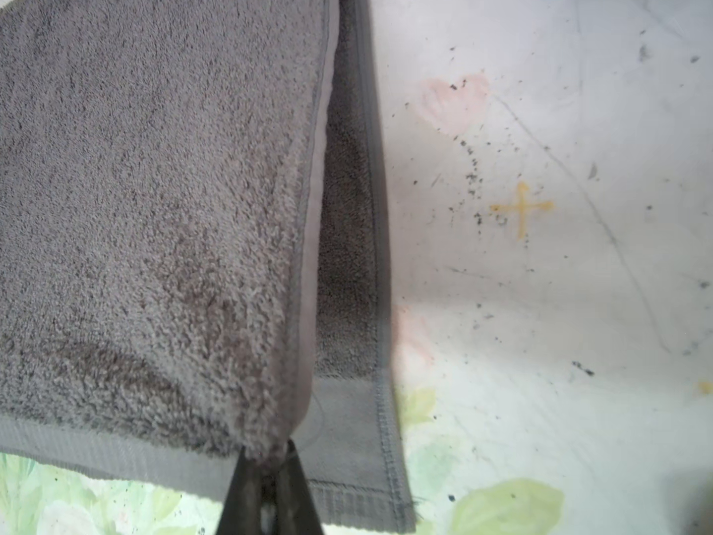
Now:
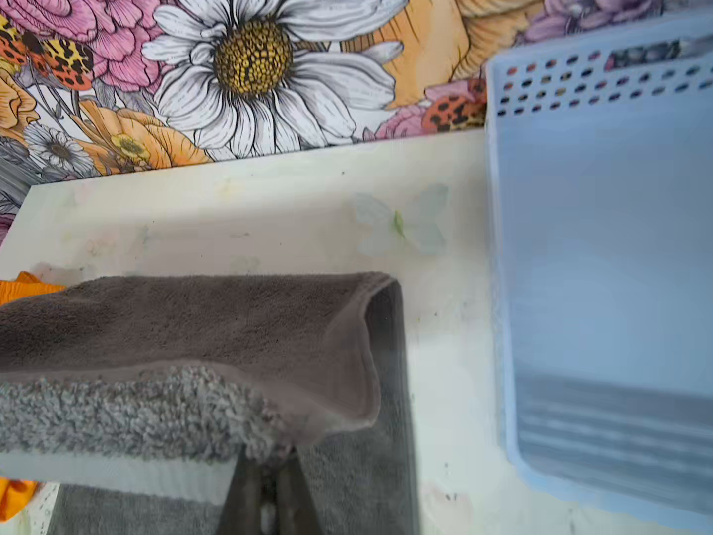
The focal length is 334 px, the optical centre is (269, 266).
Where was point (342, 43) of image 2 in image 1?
out of view
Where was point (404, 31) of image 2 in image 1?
out of view
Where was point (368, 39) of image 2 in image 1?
out of view
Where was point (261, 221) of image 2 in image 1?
out of view
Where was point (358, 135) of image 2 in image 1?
out of view
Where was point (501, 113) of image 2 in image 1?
out of view
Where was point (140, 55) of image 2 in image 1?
out of view
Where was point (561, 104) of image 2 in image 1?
out of view
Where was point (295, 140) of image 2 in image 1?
out of view
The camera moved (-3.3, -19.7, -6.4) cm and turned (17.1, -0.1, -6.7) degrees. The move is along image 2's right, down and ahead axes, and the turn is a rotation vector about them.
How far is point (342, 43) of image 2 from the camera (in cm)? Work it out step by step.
In image 1: out of view, so can't triangulate
Depth ≈ 34.7 cm
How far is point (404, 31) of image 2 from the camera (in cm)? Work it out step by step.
In image 1: out of view, so can't triangulate
Depth ≈ 32.5 cm
